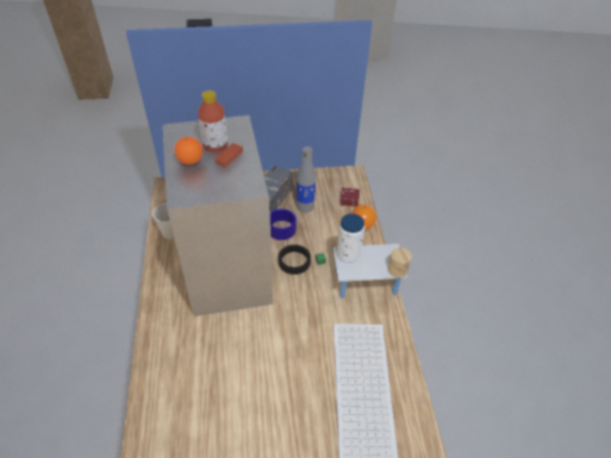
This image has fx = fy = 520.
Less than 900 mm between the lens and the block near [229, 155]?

No.

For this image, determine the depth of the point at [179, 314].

1393 mm.

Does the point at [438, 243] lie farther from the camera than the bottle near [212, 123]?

Yes.

